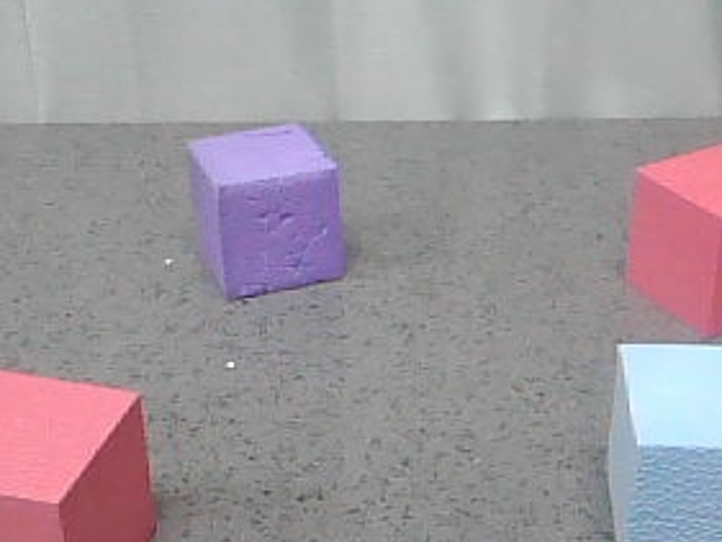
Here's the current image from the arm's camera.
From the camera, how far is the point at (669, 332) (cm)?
Approximately 56.6cm.

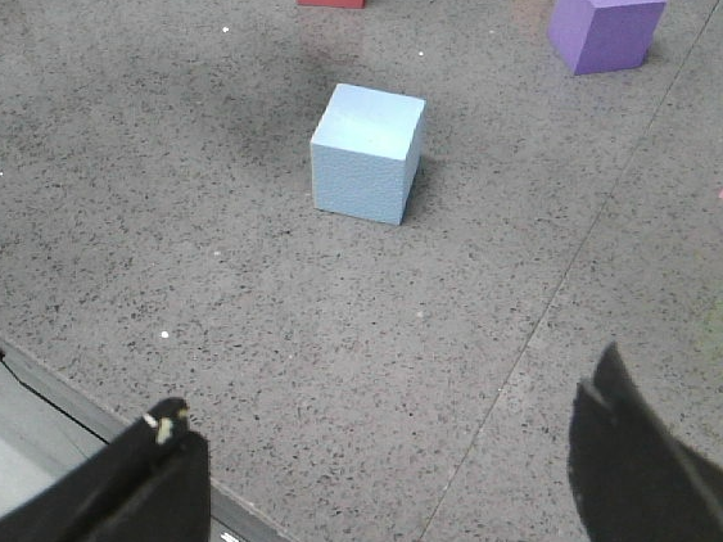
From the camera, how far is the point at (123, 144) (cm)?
Approximately 45.8cm.

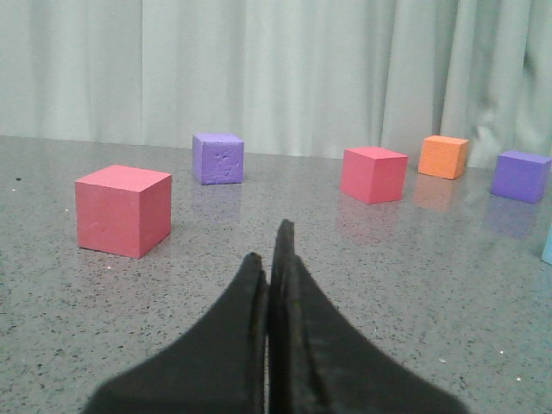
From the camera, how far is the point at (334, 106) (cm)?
Approximately 77.2cm.

